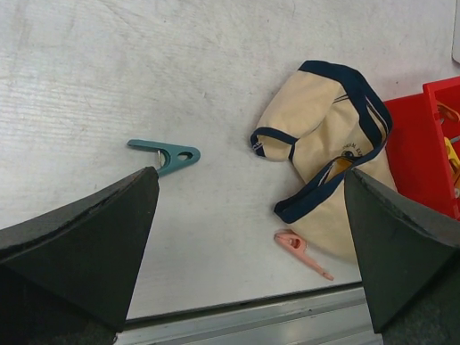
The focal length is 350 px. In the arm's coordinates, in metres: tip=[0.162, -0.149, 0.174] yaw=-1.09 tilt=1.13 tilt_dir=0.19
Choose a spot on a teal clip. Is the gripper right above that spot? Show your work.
Teal clip: at (175, 157)
Where the gripper would land: (157, 181)
Error right in the picture ≈ 0.010 m
Error up in the picture ≈ 0.019 m
Picture right, in the arm's axes = (cos(yaw), sin(yaw)) = (cos(-1.09), sin(-1.09)) = (0.462, -0.887)
Picture up, in the arm's axes = (-sin(yaw), cos(yaw)) = (0.887, 0.462)
Move = error right × picture right + error up × picture up = 0.010 × (0.462, -0.887) + 0.019 × (0.887, 0.462) = (0.021, 0.000) m
Goal = tip + move = (0.162, -0.149) + (0.021, 0.000) = (0.183, -0.149) m
Distance to move = √(0.021² + 0.000²) = 0.021 m
Lined up (within 0.02 m)? 0.021 ≥ 0.02, so no
